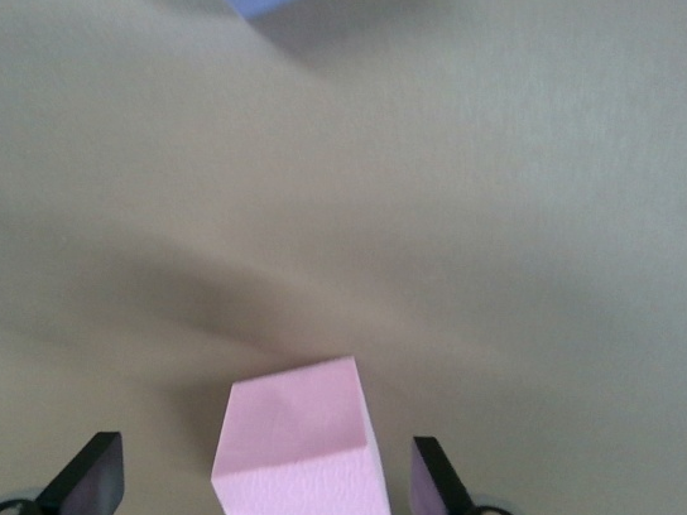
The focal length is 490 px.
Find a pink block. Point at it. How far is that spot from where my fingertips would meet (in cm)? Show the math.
Where the fingertips would meet: pixel (267, 460), depth ≈ 16.4 cm
Pink block: pixel (298, 477), depth ≈ 17.5 cm
Ahead = object depth - fingertip depth = 17.5 - 16.4 = 1.1 cm
Right of the fingertips ≈ 1.0 cm
Down from the fingertips ≈ 1.0 cm
Straight-line distance = √(ahead² + right² + down²) = √(1.1² + 1.0² + 1.0²) = 1.8 cm
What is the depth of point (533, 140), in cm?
19.3
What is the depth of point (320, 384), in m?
0.22
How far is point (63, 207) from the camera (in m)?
0.20
